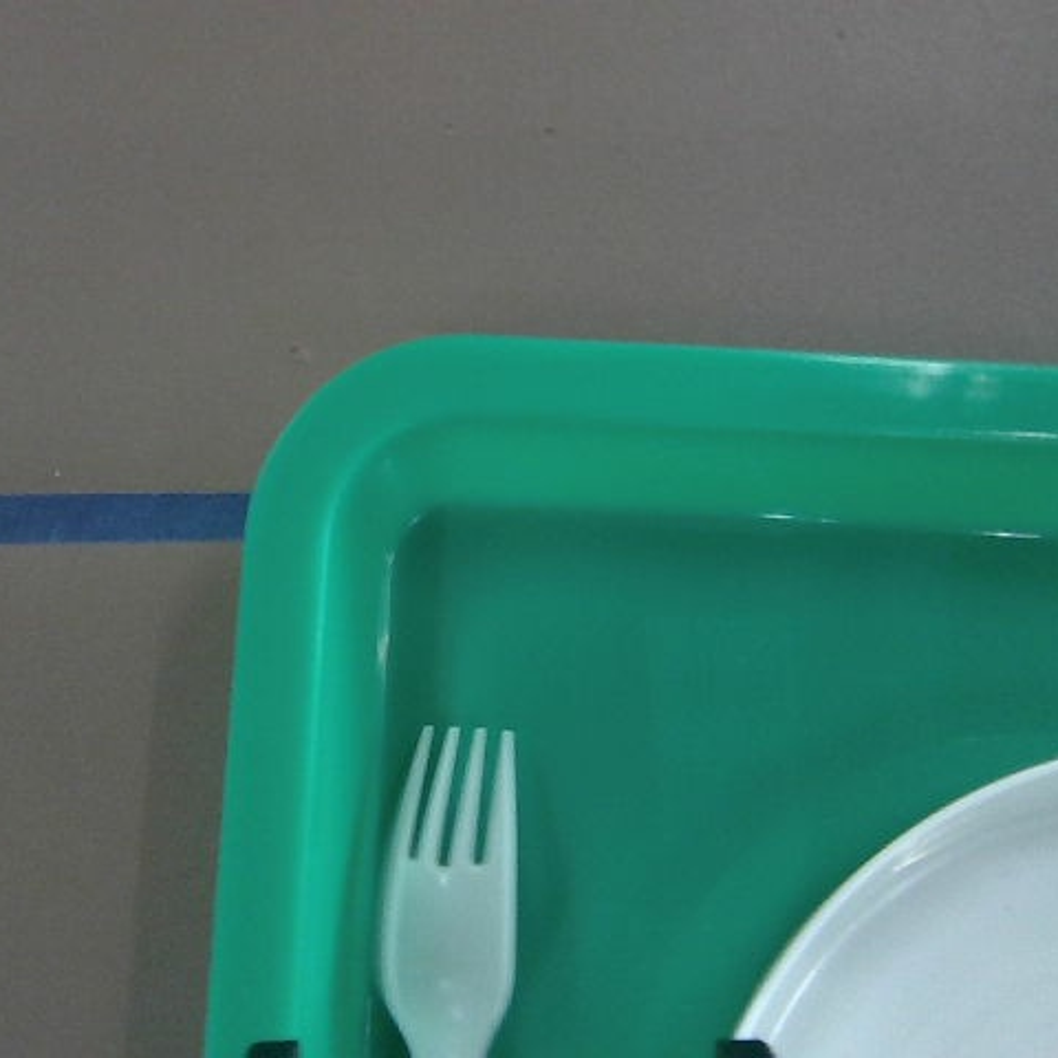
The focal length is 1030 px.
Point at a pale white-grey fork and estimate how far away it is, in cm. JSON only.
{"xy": [446, 904], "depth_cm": 18.3}
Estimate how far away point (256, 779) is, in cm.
16.5
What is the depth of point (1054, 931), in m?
0.19
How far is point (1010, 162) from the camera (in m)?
0.22
